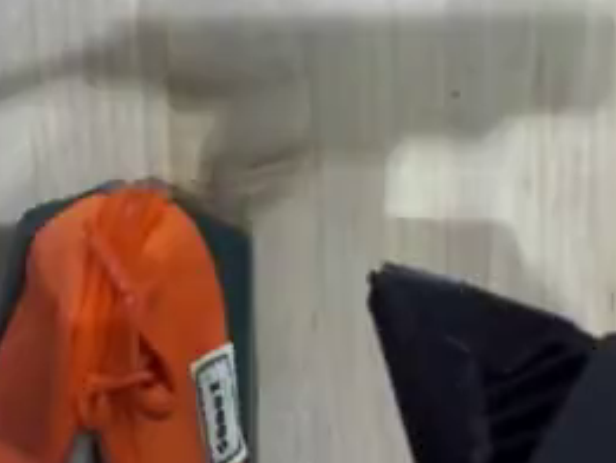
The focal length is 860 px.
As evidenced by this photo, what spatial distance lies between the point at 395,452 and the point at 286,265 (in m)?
0.077

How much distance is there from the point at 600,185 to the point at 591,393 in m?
0.152

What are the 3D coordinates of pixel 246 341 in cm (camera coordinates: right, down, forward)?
(-2.1, 3.8, 29.5)

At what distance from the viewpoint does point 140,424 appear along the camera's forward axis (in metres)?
0.205

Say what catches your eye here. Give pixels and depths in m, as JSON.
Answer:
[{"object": "bag", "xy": [138, 388], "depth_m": 0.199}]

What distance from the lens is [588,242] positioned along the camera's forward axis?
30.3 centimetres

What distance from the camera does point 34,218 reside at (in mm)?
284

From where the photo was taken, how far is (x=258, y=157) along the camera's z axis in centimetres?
28.8

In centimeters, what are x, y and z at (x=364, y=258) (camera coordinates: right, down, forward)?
(1.8, 0.9, 29.8)

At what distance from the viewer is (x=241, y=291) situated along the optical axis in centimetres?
29.4

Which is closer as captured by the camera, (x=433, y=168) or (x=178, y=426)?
(x=178, y=426)

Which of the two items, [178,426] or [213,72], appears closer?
[178,426]

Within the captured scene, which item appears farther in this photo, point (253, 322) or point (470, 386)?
point (253, 322)

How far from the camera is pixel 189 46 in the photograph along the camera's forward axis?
279 mm

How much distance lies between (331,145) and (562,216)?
0.260 feet

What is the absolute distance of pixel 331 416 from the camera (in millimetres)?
308

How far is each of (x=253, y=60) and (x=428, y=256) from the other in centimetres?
8.8

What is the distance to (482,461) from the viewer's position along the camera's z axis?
6.17 inches
